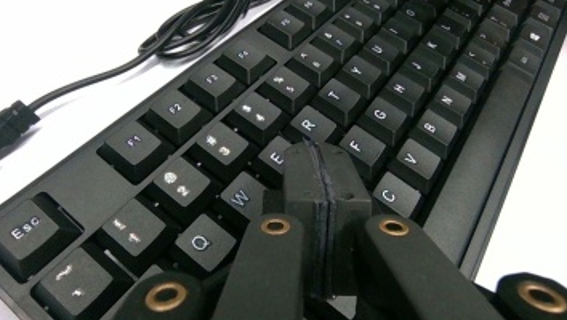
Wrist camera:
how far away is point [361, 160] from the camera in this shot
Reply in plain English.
In camera coordinates, point [361, 160] has a depth of 12.3 centimetres.
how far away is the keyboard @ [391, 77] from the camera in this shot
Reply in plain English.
In camera coordinates, the keyboard @ [391, 77] has a depth of 14.7 centimetres.
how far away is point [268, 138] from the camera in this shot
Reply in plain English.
In camera coordinates, point [268, 138] has a depth of 12.6 centimetres.
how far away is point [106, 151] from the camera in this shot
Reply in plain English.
In camera coordinates, point [106, 151] has a depth of 11.3 centimetres.
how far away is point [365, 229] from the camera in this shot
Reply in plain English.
In camera coordinates, point [365, 229] has a depth of 6.8 centimetres.
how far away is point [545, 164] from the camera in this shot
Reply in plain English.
In camera coordinates, point [545, 164] has a depth of 15.7 centimetres.
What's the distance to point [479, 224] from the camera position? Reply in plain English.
The depth of point [479, 224] is 12.1 centimetres.
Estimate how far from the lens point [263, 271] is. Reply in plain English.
The picture puts point [263, 271] at a depth of 5.7 centimetres.
